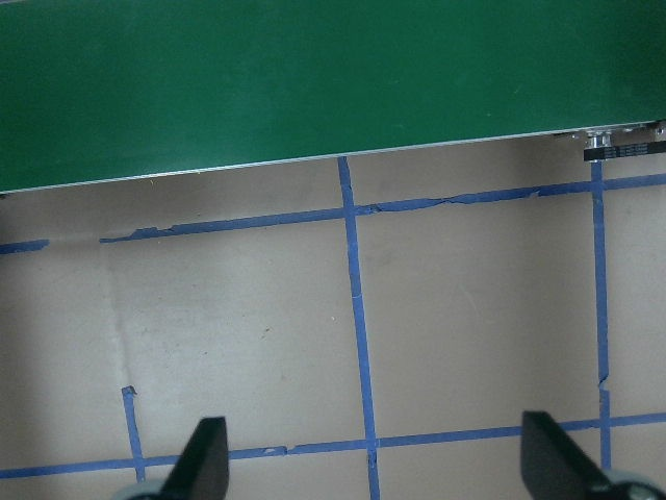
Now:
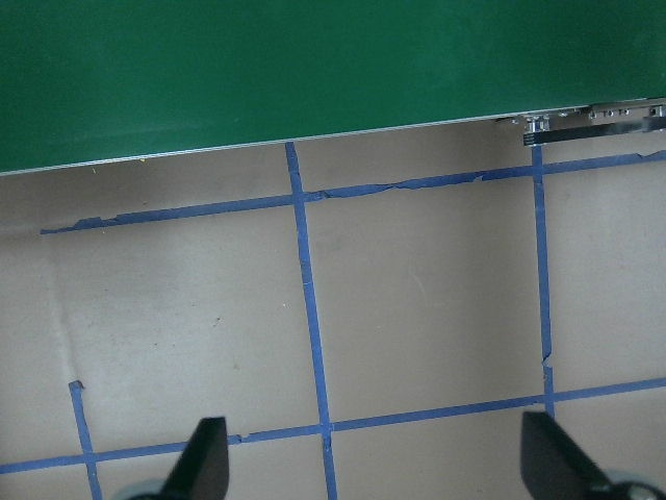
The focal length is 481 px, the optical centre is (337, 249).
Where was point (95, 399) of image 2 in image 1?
[146, 405]
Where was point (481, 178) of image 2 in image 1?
[537, 194]
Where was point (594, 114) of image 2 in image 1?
[661, 129]
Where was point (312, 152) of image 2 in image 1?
[364, 166]
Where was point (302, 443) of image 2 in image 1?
[347, 457]
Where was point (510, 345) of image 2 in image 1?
[564, 366]
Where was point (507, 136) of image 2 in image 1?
[566, 152]
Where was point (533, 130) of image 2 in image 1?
[594, 146]
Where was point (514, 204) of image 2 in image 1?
[572, 221]
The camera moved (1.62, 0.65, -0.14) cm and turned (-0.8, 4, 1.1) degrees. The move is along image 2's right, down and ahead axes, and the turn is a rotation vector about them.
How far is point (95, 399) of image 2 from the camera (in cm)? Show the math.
Same point in image 1: (146, 405)
Lens distortion: small
Without the rotation = (146, 405) rotated by (0.8, -4, -1.1) degrees = (110, 406)
Parallax in x = 110 − 95 = 15 px
Pixels from centre = 110 − 337 = -227 px
Depth = (focal length × move right − pixels from centre × move ahead) ÷ parallax = (481 × 1.62 − (-227) × (-0.14)) ÷ 15 = (779.22 − 31.78) ÷ 15 = 747.44 ÷ 15 = 49.8 cm
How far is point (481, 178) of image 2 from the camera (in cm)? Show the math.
Same point in image 1: (537, 194)
Lens distortion: small
Without the rotation = (537, 194) rotated by (0.8, -4, -1.1) degrees = (498, 185)
Parallax in x = 498 − 481 = 17 px
Pixels from centre = 498 − 337 = 161 px
Depth = (focal length × move right − pixels from centre × move ahead) ÷ parallax = (481 × 1.62 − 161 × (-0.14)) ÷ 17 = (779.22 − (-22.54)) ÷ 17 = 801.76 ÷ 17 = 47.2 cm
